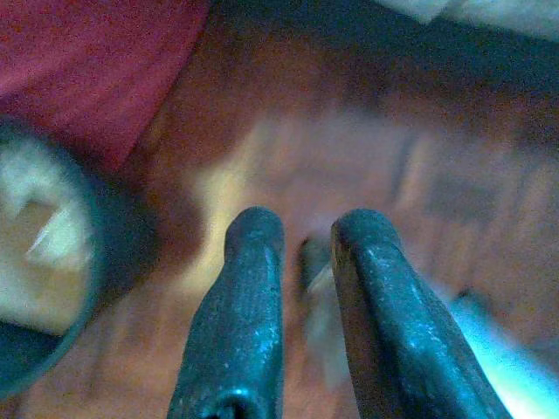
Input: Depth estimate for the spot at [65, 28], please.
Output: 0.376 m
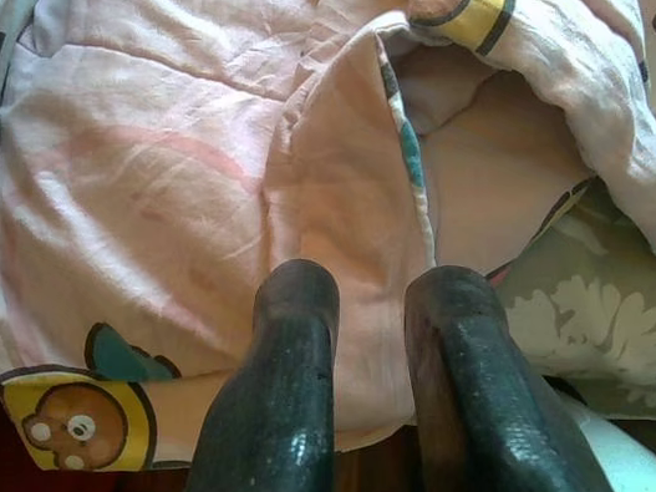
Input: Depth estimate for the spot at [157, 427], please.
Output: 0.259 m
